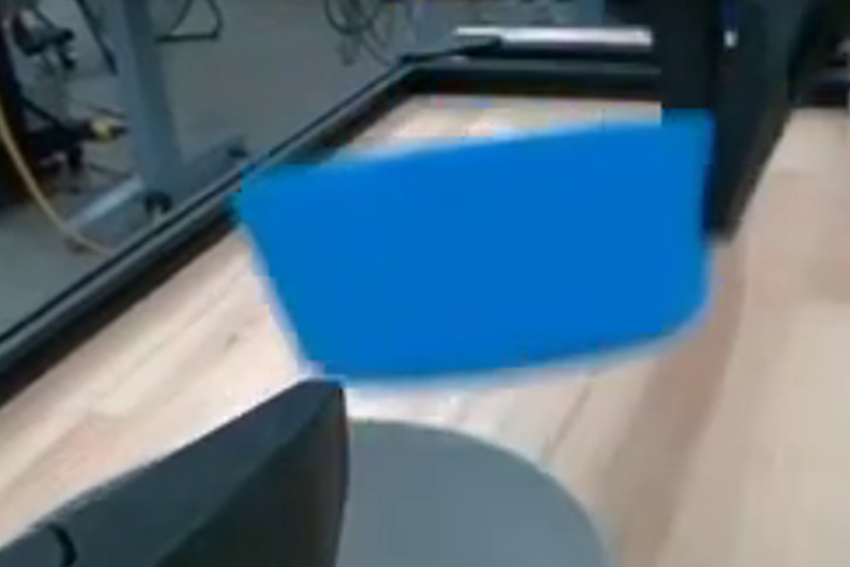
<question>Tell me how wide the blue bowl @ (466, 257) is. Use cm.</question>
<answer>4.3cm</answer>
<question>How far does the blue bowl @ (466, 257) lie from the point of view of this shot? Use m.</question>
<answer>0.209m</answer>
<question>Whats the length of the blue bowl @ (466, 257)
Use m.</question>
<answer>0.082m</answer>
